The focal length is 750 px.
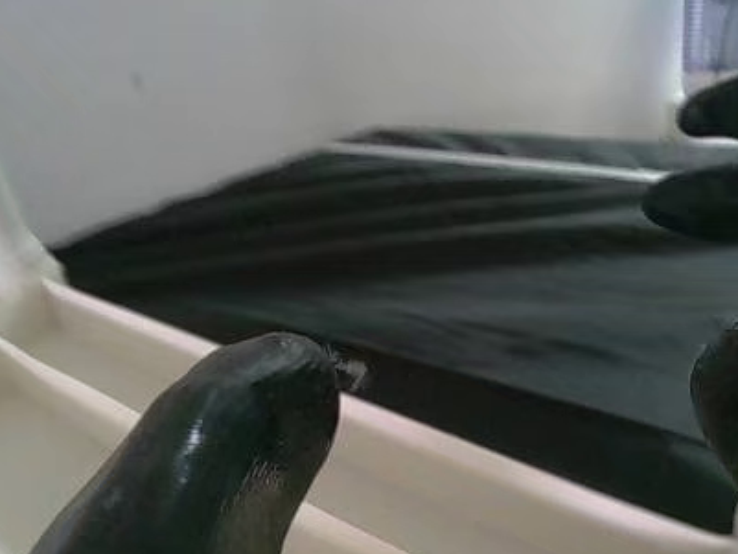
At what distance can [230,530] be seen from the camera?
6.8 centimetres

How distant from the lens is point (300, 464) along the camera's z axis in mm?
88

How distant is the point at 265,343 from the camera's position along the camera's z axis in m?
0.09

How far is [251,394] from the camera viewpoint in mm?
78

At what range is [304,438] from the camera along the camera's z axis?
8.8 centimetres

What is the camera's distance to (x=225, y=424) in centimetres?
7.2

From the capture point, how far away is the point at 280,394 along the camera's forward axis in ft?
0.27

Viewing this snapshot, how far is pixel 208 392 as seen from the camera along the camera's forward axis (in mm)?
75
